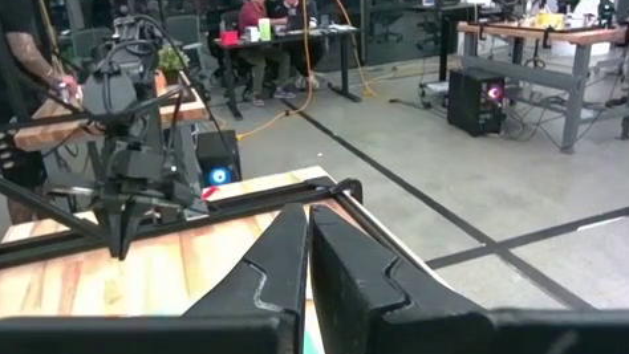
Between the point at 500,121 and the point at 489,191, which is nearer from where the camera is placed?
the point at 489,191

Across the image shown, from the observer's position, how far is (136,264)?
78.7 centimetres

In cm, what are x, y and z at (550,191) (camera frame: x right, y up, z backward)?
(142.7, -8.4, -278.7)

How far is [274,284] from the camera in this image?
6.7 centimetres

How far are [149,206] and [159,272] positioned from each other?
0.255 m

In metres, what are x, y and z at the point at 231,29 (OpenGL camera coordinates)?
(-0.853, 1.511, -4.305)

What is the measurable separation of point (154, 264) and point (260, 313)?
2.610 feet

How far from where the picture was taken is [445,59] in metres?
4.813

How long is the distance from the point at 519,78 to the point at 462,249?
6.157ft

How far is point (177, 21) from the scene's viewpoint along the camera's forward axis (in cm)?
392.6

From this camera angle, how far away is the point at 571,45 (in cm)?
318.5

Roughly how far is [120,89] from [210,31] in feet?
14.643

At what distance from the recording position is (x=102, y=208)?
52.0cm

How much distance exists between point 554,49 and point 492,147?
33.66 inches

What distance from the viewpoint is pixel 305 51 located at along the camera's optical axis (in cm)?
481.5

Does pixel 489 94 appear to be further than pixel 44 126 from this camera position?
Yes

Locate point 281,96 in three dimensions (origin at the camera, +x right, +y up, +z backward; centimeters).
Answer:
(-40.4, 98.5, -520.6)

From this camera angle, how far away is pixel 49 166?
172.6 centimetres

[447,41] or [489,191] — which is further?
[447,41]

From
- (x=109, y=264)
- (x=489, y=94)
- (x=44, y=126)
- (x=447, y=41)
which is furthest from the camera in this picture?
(x=447, y=41)

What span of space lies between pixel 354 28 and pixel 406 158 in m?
1.930

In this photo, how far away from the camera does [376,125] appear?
4.110 m

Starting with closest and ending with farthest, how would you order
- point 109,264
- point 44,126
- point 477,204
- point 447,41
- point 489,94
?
point 109,264, point 44,126, point 477,204, point 489,94, point 447,41
